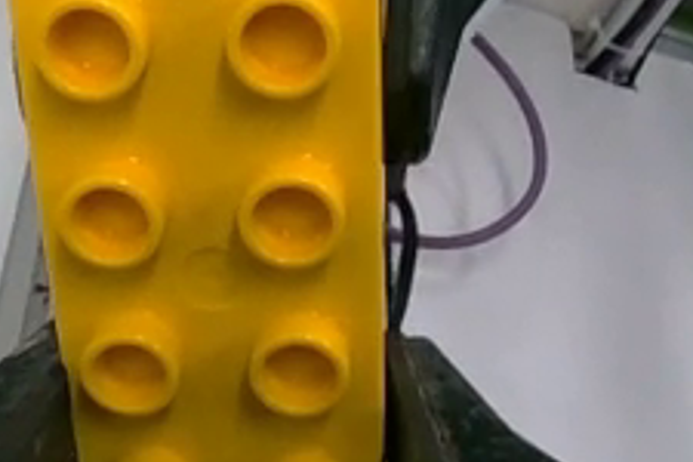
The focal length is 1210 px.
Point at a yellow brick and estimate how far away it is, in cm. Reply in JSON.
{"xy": [198, 26], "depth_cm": 10.2}
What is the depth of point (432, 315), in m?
0.613
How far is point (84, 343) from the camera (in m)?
0.116
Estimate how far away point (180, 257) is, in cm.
11.1
